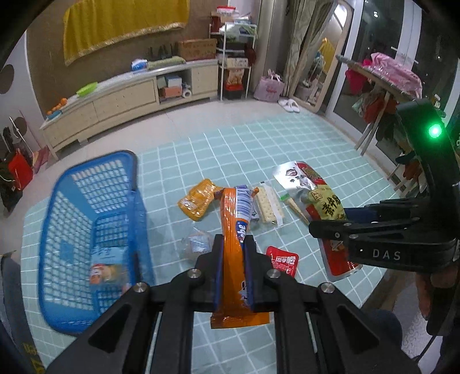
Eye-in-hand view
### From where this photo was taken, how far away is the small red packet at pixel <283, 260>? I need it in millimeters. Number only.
275

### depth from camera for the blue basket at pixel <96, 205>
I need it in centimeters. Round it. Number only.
28

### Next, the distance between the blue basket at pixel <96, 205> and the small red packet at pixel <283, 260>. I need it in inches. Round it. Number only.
15

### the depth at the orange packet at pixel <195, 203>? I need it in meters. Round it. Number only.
0.33

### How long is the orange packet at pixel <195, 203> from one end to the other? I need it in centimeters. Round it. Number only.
8

